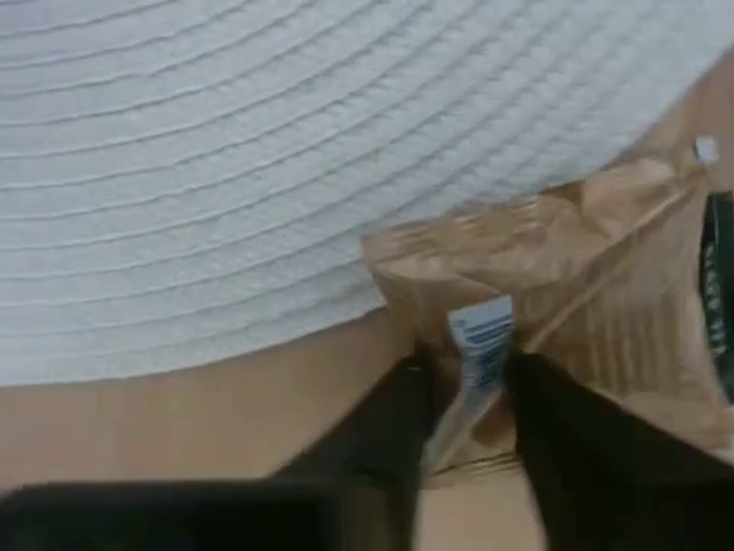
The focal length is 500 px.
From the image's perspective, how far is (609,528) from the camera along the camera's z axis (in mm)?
59

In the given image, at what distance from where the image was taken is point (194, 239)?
8.0 centimetres

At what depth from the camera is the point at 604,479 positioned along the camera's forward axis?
59 mm

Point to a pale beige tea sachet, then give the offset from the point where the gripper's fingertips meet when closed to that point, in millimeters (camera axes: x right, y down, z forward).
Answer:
(612, 293), offset (20, -17, -28)

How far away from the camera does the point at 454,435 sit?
8.7 cm

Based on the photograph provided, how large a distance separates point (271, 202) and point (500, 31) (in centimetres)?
4.3

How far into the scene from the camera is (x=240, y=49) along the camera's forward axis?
7.3cm

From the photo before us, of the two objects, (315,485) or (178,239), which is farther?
(178,239)

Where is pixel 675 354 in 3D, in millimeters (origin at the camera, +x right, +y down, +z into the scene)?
(54, 14, 81)

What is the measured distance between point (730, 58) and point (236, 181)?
0.078 metres

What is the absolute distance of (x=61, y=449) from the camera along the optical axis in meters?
0.091

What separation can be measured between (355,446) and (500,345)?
0.032 metres

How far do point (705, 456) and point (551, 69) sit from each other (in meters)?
0.057

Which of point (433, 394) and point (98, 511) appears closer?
point (98, 511)

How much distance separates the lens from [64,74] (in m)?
0.074

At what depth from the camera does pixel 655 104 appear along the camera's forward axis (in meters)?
0.071

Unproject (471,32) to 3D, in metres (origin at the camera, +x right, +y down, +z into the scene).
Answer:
(0.015, -0.035, 0.071)
